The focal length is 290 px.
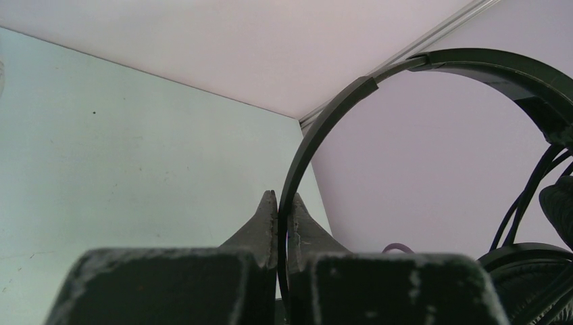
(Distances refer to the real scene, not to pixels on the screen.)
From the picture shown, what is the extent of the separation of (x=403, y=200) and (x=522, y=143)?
0.32 metres

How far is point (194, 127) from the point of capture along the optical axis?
71.1cm

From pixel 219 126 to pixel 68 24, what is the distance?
1.204ft

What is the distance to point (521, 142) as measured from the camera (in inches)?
26.68

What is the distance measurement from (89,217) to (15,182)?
108mm

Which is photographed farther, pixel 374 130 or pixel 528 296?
pixel 374 130

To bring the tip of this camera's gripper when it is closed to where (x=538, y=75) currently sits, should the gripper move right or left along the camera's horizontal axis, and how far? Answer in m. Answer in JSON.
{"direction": "right", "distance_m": 0.088}

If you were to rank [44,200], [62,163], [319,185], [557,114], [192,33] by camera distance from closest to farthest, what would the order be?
[557,114] → [44,200] → [62,163] → [192,33] → [319,185]

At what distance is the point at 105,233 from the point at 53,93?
0.27m

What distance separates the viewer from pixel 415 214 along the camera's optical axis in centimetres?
81.8

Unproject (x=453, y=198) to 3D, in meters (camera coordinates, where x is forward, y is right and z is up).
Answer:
(0.758, 0.434, -0.091)

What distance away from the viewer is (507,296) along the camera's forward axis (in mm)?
128

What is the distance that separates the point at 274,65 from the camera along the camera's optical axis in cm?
77.3

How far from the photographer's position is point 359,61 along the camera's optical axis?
85.3cm

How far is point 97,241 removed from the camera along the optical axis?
18.44 inches

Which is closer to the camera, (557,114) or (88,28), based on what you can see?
(557,114)

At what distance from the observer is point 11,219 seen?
15.95 inches

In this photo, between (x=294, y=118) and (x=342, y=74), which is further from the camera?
(x=294, y=118)

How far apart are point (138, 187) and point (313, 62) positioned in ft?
1.79

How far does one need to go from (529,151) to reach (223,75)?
761 mm

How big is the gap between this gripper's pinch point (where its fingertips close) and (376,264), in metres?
0.12

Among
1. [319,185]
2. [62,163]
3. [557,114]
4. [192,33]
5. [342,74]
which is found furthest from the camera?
[319,185]

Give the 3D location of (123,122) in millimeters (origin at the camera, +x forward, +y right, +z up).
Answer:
(586, -334, 83)

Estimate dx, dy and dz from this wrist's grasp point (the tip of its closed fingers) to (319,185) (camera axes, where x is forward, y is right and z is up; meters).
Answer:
(0.887, 0.114, -0.063)

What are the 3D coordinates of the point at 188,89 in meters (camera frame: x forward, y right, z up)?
(0.752, -0.259, 0.192)

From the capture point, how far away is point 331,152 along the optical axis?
102.0cm

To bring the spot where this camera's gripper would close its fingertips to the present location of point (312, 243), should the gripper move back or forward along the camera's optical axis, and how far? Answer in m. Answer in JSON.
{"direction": "back", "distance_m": 0.068}
